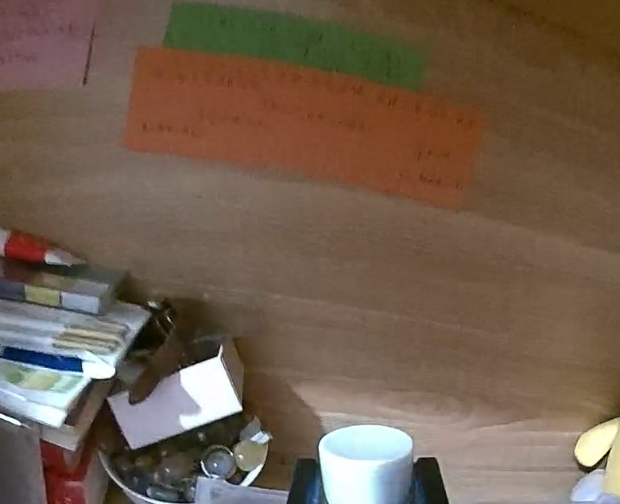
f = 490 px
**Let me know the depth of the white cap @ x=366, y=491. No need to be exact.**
It's roughly 9 cm from the lens.

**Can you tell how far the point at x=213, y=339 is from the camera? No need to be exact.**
The camera is 26 cm from the point at x=213, y=339.

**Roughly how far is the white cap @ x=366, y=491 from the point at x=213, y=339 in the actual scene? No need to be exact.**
Estimated: 18 cm.

